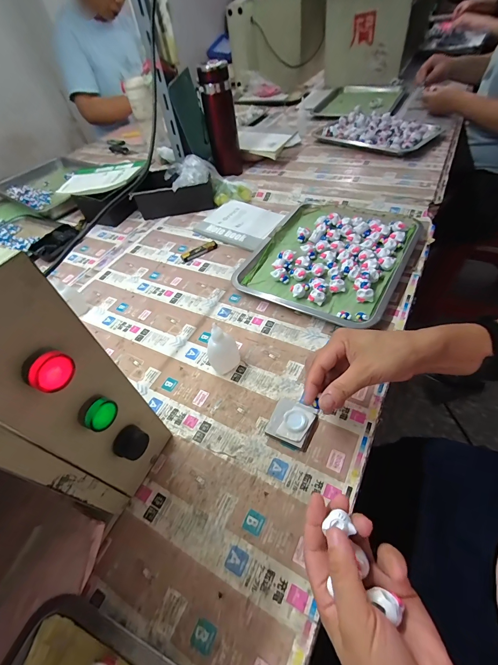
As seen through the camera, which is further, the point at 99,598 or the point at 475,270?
the point at 475,270

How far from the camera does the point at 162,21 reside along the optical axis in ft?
1.875

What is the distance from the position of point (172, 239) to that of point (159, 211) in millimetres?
102

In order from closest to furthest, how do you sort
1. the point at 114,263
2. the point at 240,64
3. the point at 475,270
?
1. the point at 114,263
2. the point at 240,64
3. the point at 475,270

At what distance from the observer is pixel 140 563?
1.010 ft

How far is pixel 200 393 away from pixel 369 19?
1042 millimetres

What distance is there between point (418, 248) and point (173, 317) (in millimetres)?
459

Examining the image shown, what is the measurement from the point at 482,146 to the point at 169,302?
2.875 ft

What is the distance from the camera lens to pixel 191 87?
665 mm

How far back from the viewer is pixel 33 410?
0.217m

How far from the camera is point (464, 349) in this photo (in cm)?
31.0

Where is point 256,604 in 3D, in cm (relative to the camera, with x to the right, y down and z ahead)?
(0.7, 24.6, 27.6)

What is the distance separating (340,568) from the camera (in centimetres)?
21.8

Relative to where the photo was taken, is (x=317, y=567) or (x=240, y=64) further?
(x=240, y=64)

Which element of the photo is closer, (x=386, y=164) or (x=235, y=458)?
(x=235, y=458)

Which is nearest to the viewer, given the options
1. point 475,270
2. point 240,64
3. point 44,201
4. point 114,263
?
point 114,263

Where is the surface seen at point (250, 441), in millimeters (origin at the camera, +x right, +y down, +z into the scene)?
(2, 134, 376)

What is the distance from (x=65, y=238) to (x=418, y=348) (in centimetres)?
75.4

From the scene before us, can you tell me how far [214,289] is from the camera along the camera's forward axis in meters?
0.570

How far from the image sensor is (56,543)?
0.315 m

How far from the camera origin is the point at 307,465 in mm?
348

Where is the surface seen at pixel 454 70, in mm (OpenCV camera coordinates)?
(536, -683, 797)

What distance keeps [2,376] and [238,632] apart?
285 millimetres
